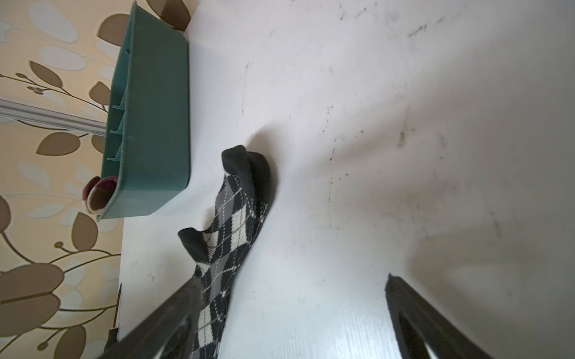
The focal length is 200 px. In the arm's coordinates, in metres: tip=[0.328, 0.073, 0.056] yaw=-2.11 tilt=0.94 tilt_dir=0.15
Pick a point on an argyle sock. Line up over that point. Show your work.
Argyle sock: at (218, 247)
Spot straight below the gripper: (341, 270)
Error right in the picture ~ -0.139 m
Error up in the picture ~ 0.003 m
Picture right, in the arm's axes = (cos(yaw), sin(yaw)) = (cos(-2.11), sin(-2.11)) = (-0.513, -0.858)
Picture up, in the arm's axes = (-sin(yaw), cos(yaw)) = (0.858, -0.513)
Move = error right * picture right + error up * picture up = -0.139 * (-0.513, -0.858) + 0.003 * (0.858, -0.513) = (0.074, 0.118) m
Target = tip + move = (0.328, 0.073) + (0.074, 0.118) = (0.402, 0.191) m
Length of the move = sqrt(0.074**2 + 0.118**2) = 0.139 m
Lined up before moving (within 0.02 m)? 0.139 >= 0.02, so no
